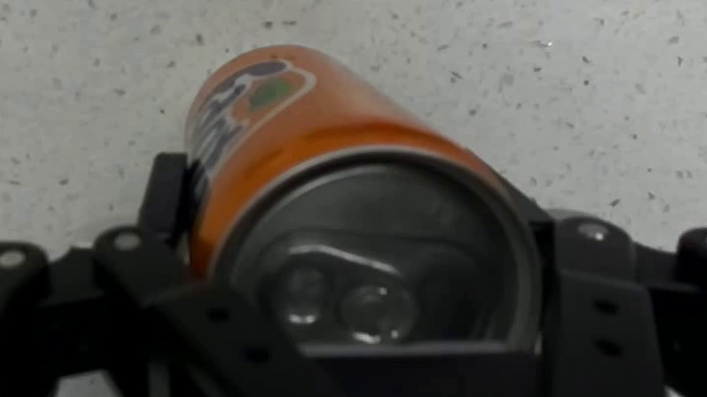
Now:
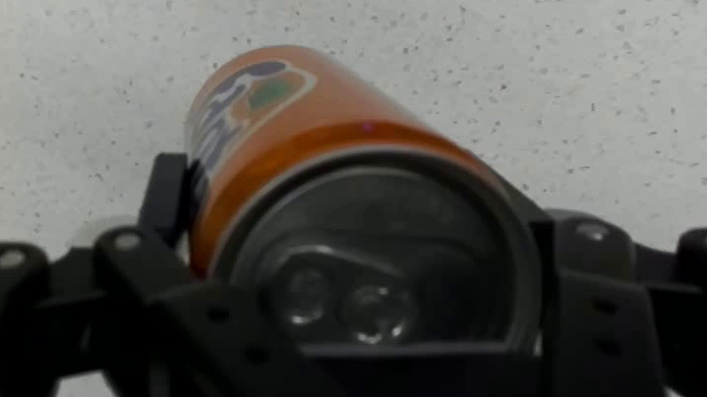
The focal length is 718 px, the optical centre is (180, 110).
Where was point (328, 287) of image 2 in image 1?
moved
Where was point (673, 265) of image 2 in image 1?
on the gripper
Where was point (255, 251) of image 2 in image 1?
moved
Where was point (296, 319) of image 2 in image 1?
moved
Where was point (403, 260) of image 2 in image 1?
moved
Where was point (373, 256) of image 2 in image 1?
moved
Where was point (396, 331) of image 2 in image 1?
moved
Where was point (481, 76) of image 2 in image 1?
out of view
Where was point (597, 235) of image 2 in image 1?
on the gripper
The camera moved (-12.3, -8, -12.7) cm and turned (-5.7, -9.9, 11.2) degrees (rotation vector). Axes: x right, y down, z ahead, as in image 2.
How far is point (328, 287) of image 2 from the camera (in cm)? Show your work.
In image 1: it moved, so can't triangulate
Depth ≈ 13.0 cm
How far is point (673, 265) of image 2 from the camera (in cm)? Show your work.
In image 1: it moves with the camera, so can't triangulate
Depth ≈ 12.1 cm
